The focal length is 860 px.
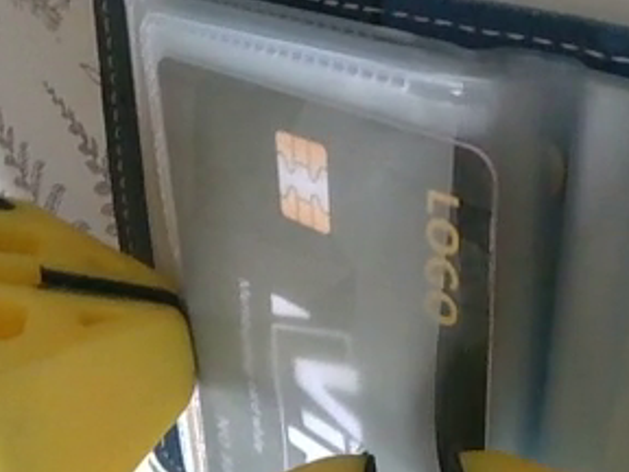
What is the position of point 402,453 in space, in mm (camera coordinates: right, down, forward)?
(11, 26, 106)

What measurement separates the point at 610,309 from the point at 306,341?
0.139ft

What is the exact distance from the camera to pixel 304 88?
9.9cm

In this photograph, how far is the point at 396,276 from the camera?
0.097 meters

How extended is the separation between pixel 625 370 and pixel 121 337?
0.225ft

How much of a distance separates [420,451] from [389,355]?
0.013m

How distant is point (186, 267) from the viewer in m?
0.135

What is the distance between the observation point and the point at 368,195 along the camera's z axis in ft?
0.318

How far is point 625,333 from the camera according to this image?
8.5 cm

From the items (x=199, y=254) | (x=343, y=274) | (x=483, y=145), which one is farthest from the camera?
(x=199, y=254)

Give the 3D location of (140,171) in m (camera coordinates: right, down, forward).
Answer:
(-0.029, -0.011, 0.146)

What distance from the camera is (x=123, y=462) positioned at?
0.419ft

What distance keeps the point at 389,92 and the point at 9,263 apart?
7.0 cm

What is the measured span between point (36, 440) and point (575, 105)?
7.7cm

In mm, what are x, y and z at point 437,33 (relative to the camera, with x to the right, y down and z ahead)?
(14, -22, 92)

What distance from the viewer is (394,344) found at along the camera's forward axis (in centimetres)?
10.1

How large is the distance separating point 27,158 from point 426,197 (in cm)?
12.0

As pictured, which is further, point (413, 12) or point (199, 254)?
point (199, 254)

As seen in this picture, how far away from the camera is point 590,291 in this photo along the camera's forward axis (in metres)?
0.086

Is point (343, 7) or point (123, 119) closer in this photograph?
point (343, 7)

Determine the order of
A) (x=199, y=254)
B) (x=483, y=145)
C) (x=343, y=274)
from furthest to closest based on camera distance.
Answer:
(x=199, y=254) > (x=343, y=274) > (x=483, y=145)

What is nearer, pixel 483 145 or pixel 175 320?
pixel 483 145

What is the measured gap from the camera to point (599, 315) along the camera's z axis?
3.41 inches
